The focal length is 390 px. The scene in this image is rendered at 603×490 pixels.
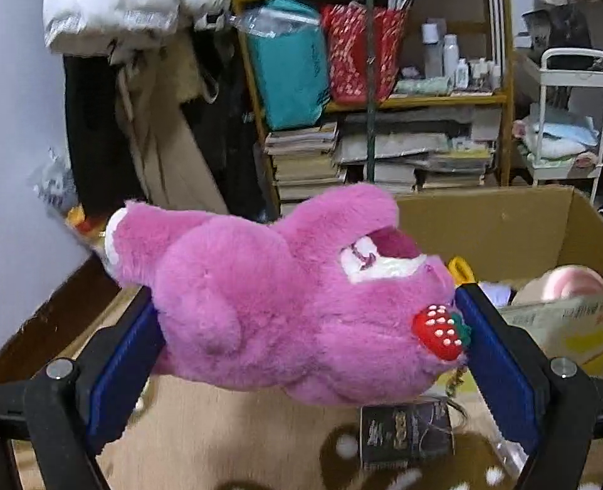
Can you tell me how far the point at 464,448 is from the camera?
242 millimetres

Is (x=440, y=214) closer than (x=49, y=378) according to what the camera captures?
No

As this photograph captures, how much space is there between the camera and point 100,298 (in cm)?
117.3

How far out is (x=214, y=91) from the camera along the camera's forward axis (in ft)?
3.41

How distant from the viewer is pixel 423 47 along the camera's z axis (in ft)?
2.90

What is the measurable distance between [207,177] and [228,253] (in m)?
0.98

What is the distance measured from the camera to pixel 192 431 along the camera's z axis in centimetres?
28.9

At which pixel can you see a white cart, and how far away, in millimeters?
(567,123), 777 millimeters

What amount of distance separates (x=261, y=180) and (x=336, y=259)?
3.422 feet

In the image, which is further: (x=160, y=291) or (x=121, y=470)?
(x=121, y=470)

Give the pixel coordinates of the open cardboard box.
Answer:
(506, 225)

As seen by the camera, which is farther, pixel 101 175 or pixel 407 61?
pixel 407 61

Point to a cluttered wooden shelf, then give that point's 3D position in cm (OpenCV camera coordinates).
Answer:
[378,56], at (18.7, -44.9, 83.7)

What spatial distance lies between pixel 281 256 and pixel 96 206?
98.9 centimetres

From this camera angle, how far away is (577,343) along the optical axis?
0.22 m

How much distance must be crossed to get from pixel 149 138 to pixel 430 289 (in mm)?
999

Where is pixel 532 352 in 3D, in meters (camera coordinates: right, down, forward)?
(0.054, 0.028, 0.078)

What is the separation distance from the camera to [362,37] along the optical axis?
0.81m

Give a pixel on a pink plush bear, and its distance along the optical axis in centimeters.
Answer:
(292, 299), 10.5 centimeters

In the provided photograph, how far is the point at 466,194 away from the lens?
32.1 cm

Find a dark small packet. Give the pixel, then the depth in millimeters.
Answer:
(404, 432), 244 millimeters

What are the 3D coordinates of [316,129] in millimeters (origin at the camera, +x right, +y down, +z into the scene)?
(38, -301, 979)
